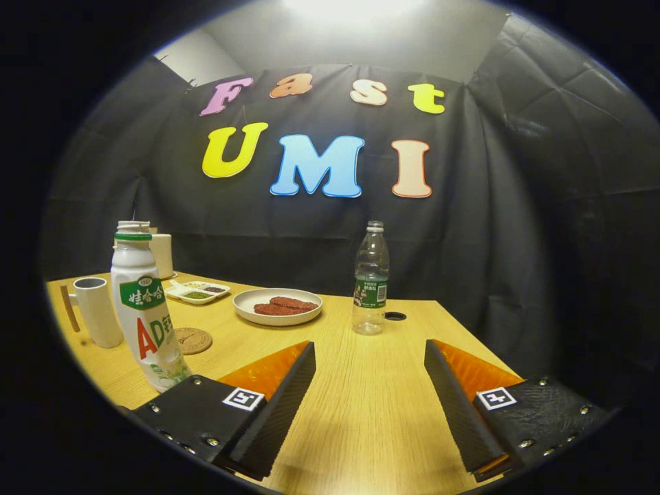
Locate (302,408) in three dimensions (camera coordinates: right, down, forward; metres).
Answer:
(-0.035, 0.170, 0.158)

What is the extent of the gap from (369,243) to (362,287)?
8.7 cm

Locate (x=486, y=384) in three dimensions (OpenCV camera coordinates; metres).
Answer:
(0.068, 0.073, 0.065)

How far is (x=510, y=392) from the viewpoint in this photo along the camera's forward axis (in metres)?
0.048

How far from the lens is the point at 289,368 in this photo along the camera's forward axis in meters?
0.106

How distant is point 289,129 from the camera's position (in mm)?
807

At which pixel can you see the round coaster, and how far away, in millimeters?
[193, 340], 268 millimeters

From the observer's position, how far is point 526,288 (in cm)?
48.9

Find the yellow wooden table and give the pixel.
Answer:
(369,426)

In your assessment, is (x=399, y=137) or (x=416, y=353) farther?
(x=399, y=137)

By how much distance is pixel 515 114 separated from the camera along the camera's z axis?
0.456 m

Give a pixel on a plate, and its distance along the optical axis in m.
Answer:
[246, 304], 0.472 m

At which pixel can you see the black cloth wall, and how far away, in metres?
(548, 205), 0.430 metres

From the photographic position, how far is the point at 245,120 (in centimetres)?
81.6

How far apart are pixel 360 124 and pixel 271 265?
72.6 centimetres

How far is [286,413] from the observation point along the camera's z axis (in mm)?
75

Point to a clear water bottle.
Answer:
[370,278]

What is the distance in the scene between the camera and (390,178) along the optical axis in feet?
2.579

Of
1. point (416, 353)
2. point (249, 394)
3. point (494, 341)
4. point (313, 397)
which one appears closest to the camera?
point (249, 394)

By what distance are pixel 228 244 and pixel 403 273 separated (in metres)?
0.670

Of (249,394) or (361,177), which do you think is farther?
(361,177)

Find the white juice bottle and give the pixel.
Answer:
(143, 309)

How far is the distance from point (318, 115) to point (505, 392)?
104.4cm
